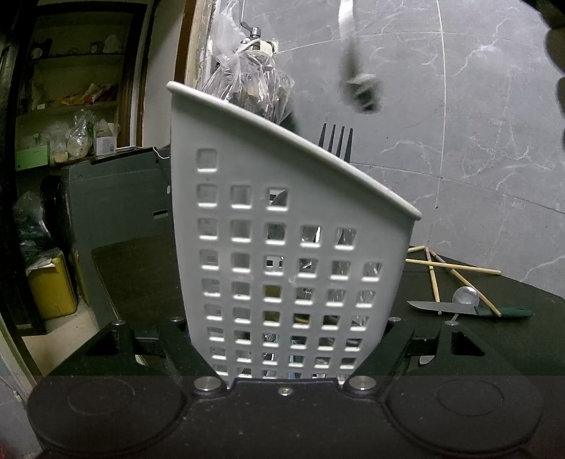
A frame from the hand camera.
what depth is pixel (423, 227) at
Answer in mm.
approx. 468 mm
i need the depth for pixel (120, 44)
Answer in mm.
approx. 1215 mm
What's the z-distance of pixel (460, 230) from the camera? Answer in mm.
approx. 416 mm
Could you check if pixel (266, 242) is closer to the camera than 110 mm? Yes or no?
yes
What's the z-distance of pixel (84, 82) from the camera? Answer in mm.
approx. 1167 mm
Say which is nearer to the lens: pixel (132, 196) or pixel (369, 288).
pixel (369, 288)
